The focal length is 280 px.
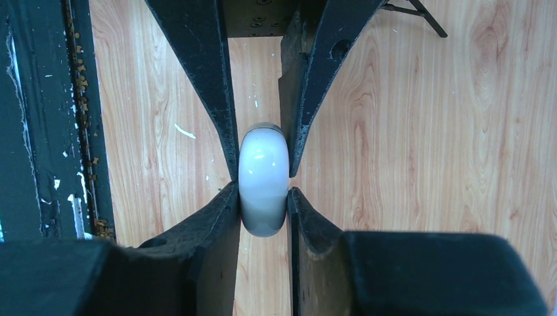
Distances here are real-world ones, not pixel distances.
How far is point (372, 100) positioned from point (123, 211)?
39.2 cm

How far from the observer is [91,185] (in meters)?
0.402

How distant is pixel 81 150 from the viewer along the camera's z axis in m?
0.389

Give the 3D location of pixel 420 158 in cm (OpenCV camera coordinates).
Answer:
(21.7, 0.4, 42.2)

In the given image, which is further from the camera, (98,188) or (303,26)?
(98,188)

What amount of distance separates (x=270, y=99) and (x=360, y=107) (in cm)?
13.0

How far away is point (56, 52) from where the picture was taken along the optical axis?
0.367 meters

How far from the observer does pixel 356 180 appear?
1.378 feet

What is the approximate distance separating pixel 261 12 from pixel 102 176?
1.259ft

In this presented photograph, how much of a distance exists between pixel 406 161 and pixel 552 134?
233mm

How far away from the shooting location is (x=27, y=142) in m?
0.378

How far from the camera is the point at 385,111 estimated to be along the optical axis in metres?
0.408

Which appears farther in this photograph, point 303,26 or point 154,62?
point 154,62

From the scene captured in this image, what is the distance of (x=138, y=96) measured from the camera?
1.254 ft

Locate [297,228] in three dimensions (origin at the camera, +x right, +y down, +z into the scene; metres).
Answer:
(0.007, 0.023, 0.091)

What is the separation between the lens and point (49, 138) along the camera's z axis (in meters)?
0.381

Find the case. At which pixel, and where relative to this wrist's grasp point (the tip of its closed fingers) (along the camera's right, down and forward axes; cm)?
(263, 178), offset (0.1, -0.9, -3.1)

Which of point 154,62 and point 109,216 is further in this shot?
point 109,216
